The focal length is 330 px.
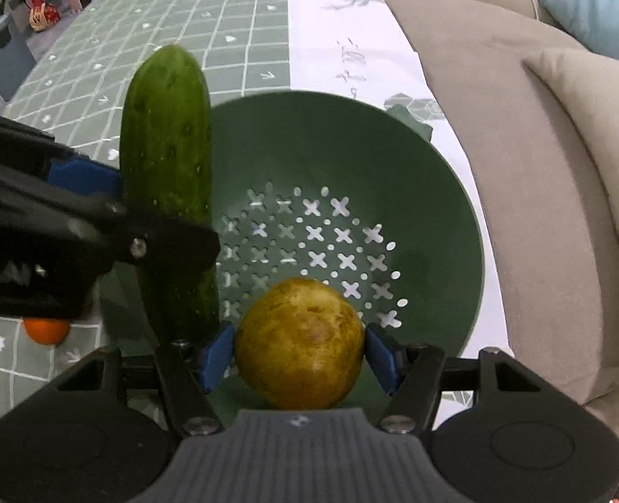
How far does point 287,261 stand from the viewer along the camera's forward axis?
0.230 m

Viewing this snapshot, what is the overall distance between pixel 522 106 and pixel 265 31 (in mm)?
328

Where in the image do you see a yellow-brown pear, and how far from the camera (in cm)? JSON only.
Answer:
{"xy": [299, 344], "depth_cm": 11.8}

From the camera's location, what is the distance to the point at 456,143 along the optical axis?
282 millimetres

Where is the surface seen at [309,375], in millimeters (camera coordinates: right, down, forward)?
(0, 45, 115)

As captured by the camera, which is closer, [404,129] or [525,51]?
[404,129]

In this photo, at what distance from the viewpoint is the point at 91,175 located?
114mm

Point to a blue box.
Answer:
[2,56]

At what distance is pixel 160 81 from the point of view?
0.095 metres

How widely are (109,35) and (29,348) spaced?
18.94 inches

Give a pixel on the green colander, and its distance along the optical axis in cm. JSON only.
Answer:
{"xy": [431, 199], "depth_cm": 18.0}

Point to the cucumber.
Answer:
(167,163)

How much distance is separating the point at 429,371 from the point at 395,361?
19mm

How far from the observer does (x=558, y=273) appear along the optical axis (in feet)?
0.763

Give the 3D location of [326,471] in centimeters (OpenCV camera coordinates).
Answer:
(0.3, 3.5, 4.4)

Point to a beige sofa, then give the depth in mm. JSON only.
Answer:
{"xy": [529, 149], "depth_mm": 282}

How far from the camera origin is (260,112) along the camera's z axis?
199 mm

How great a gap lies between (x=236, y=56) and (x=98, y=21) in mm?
382

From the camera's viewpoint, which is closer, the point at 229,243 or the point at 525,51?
the point at 229,243

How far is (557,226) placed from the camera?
0.814ft

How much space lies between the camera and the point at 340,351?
0.394ft

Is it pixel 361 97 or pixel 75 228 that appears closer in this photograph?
pixel 75 228
